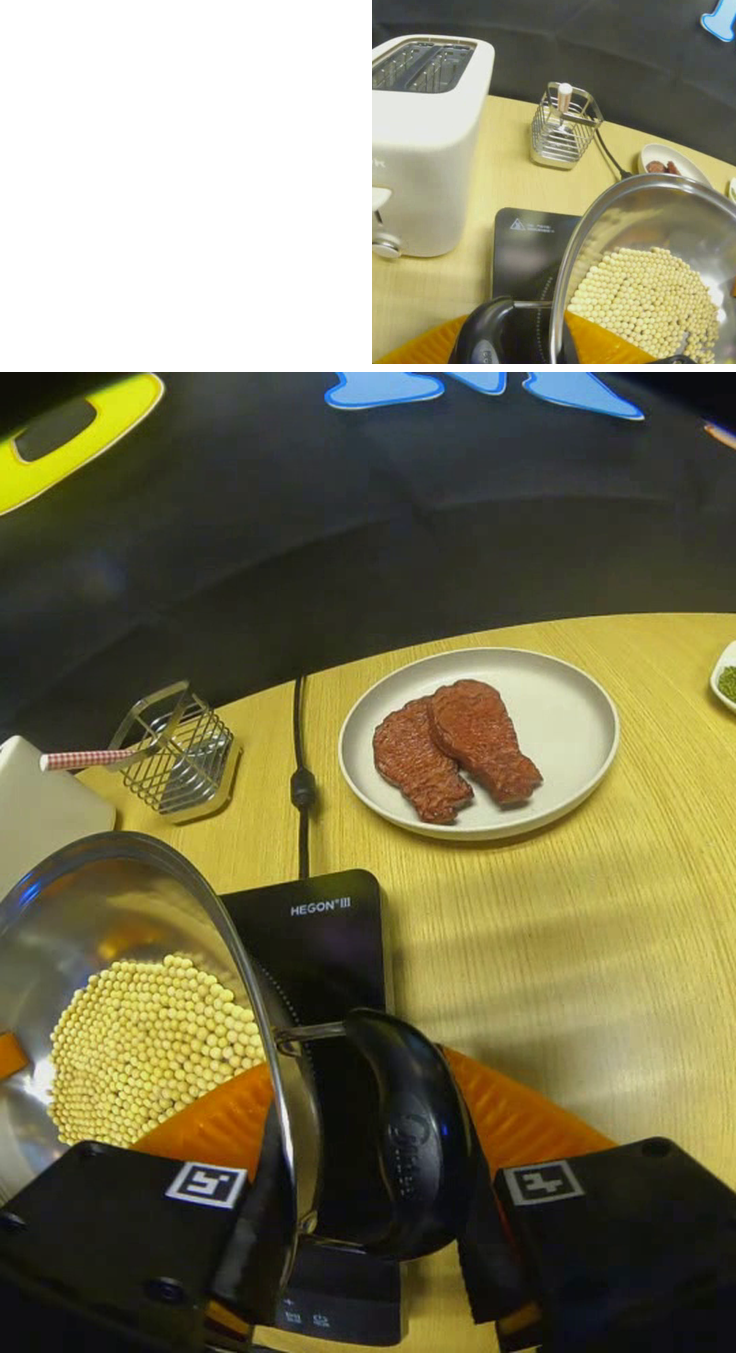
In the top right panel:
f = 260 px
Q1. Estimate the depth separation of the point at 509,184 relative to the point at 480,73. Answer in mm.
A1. about 167 mm

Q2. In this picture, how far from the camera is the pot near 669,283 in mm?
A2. about 226 mm

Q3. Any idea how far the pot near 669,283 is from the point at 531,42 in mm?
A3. about 492 mm

